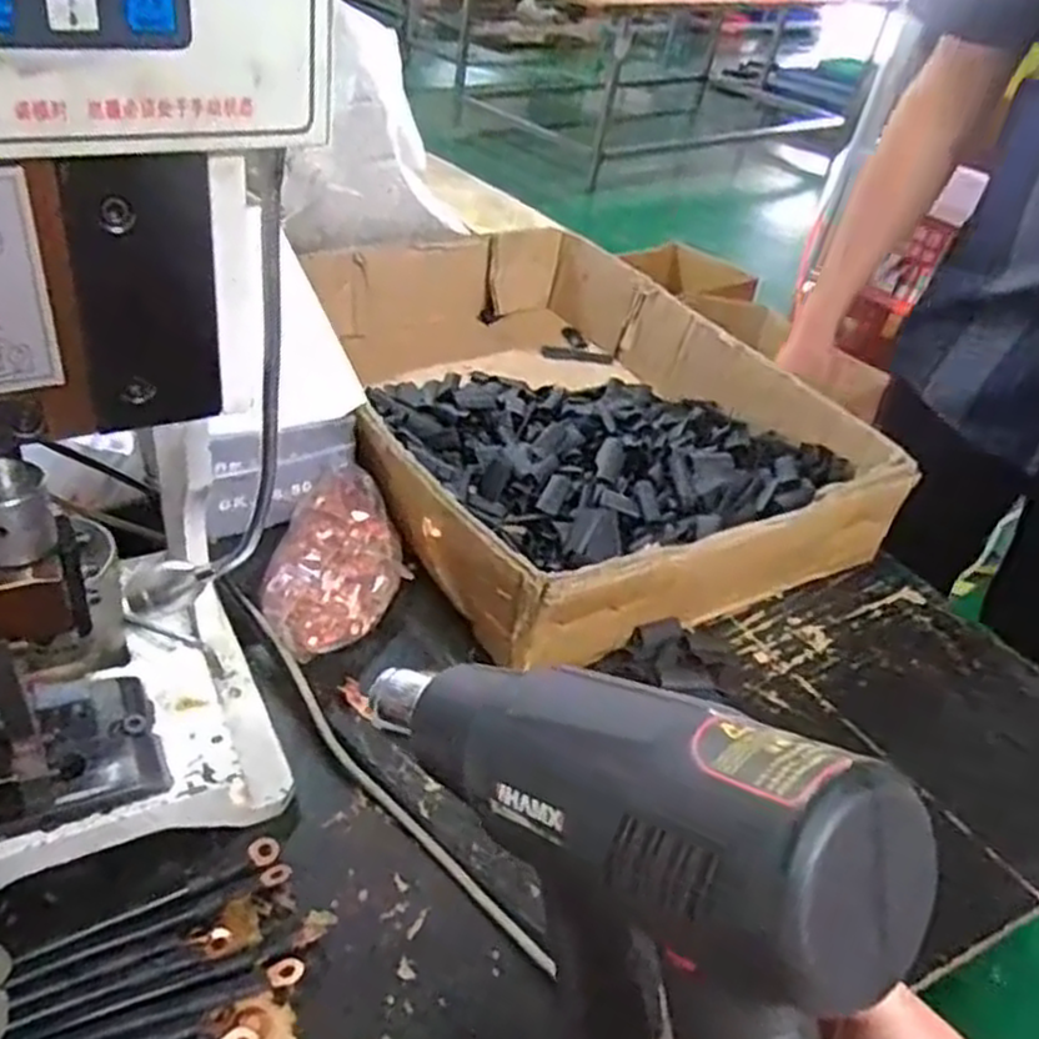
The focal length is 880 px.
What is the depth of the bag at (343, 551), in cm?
67.1
